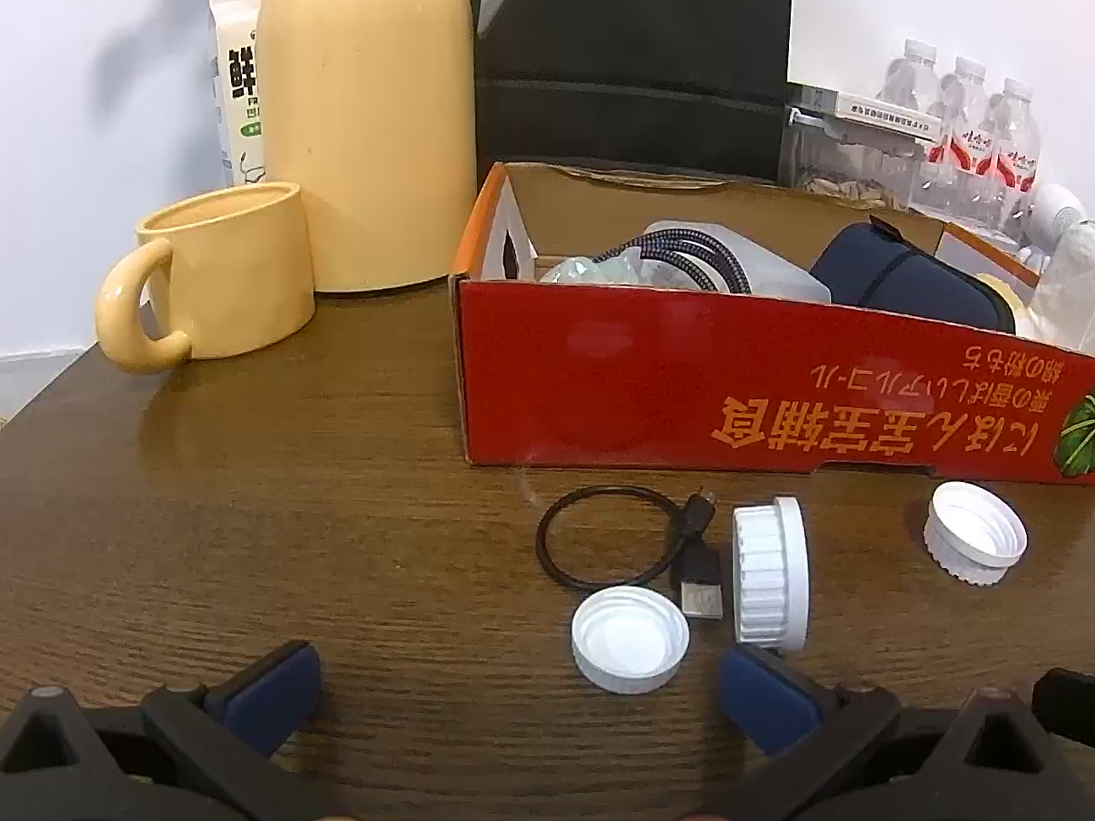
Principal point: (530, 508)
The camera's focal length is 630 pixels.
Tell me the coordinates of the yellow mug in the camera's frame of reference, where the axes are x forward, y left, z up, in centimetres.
[27.4, 14.9, 11.7]

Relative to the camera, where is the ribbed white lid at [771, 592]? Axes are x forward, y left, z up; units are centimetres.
[13.9, -5.9, -2.3]

